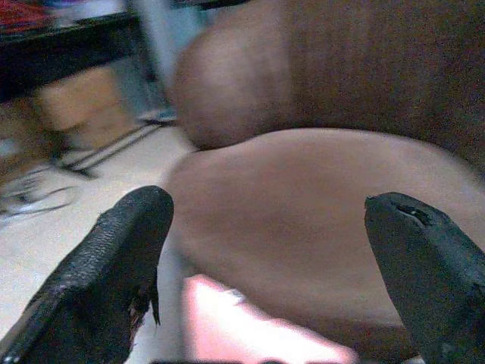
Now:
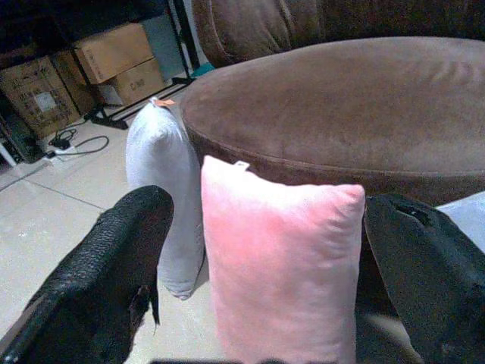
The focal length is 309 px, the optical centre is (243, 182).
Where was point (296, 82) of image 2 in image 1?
[275, 204]
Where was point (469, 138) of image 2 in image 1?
hidden
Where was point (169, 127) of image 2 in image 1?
hidden
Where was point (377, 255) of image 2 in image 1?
on the gripper
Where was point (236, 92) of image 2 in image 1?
[218, 208]
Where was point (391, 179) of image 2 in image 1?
[365, 323]
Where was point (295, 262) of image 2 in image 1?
out of view
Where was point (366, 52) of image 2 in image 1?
[335, 163]
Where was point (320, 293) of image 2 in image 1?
out of view
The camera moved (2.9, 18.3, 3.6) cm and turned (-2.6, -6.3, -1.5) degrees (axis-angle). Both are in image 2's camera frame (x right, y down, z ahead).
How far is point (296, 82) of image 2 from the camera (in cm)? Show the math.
Match in image 1: (275, 204)
Lens distortion: small
With the camera's turn undone = (275, 204) rotated by (2.6, 6.3, 1.5) degrees = (309, 191)
Shift in y = 191 − 82 = 109 px
Pixels from centre = 191 − 182 = 9 px
Depth = (focal length × move down − pixels from centre × move ahead) ÷ shift = (309 × 18.3 − 9 × 3.6) ÷ 109 = (5654.7 − 32.4) ÷ 109 = 5622.3 ÷ 109 = 51.6 cm
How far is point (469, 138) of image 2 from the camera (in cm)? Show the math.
Match in image 1: hidden, so can't triangulate
Estimated depth ≈ 34.7 cm
